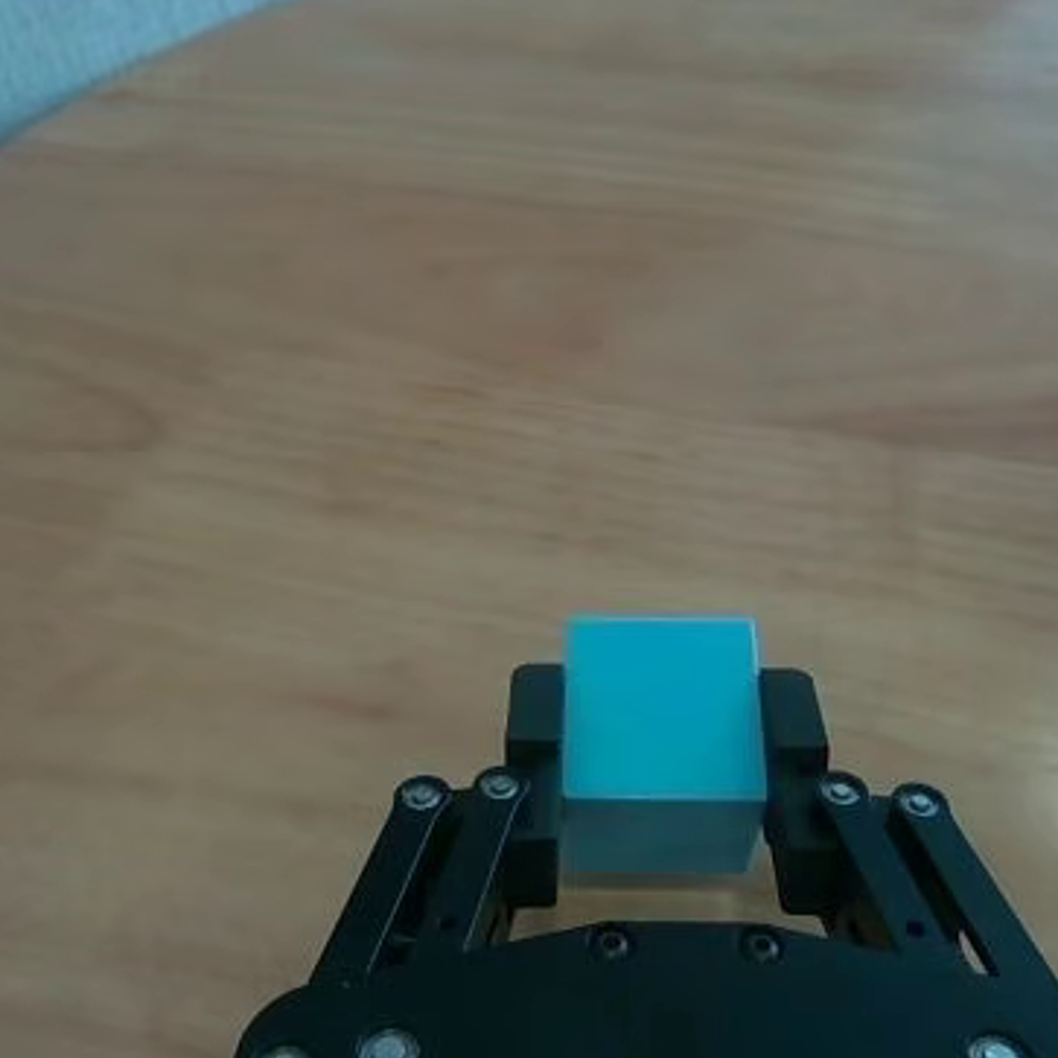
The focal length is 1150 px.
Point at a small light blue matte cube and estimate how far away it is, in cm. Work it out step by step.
Location: (665, 741)
Edge pixels: (661, 874), (668, 618)
Apparent size = √((668 − 661)² + (874 − 618)²) = 256 px
Actual size ≈ 3.9 cm
Distance from the camera = focal length × actual size ÷ apparent size = 1150 × 3.9 ÷ 256 = 17.5 cm
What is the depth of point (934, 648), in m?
0.223
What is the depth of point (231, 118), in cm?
36.3
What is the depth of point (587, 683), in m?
0.175
